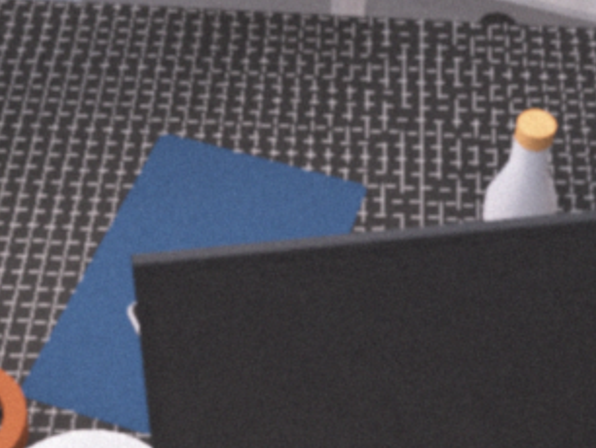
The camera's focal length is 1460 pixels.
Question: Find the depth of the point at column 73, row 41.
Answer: 154.8 centimetres

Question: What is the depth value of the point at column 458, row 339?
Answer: 88.1 centimetres

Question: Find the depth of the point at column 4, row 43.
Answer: 154.4 centimetres

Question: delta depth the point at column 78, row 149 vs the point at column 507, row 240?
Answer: 63.5 centimetres

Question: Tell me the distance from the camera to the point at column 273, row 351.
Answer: 86.4 centimetres

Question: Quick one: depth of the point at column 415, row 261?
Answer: 81.6 centimetres

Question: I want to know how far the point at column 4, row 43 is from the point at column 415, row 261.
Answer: 84.7 centimetres

